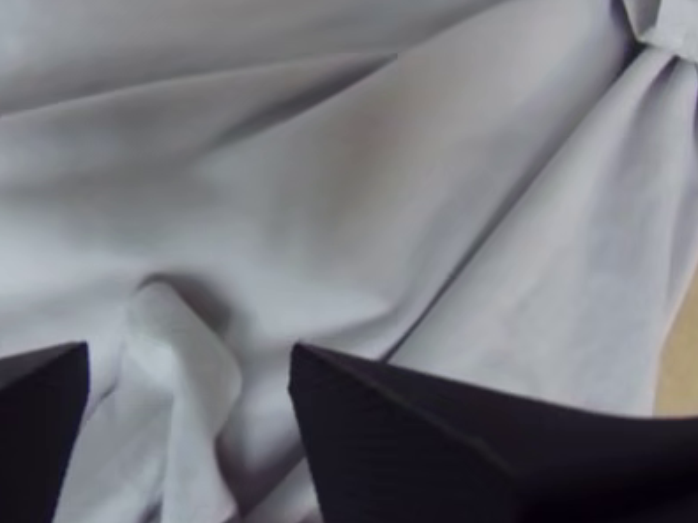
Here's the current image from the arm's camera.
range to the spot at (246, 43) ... 0.176 m
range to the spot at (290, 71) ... 0.177 m
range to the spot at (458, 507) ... 0.058 m
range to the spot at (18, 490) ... 0.072 m
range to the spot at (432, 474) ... 0.064 m
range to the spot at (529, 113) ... 0.202 m
